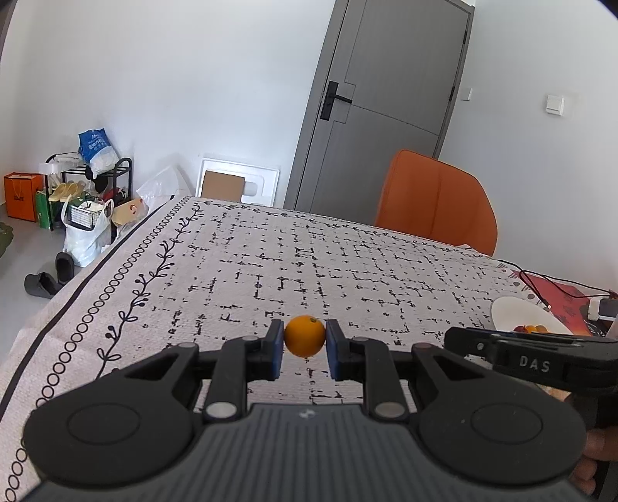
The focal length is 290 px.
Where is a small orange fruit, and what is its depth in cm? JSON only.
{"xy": [305, 333], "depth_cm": 13.0}
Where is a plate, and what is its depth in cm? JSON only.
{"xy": [509, 311], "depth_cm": 30.8}
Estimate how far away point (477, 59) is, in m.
1.190
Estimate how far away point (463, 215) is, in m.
0.825
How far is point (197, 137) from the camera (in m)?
1.476
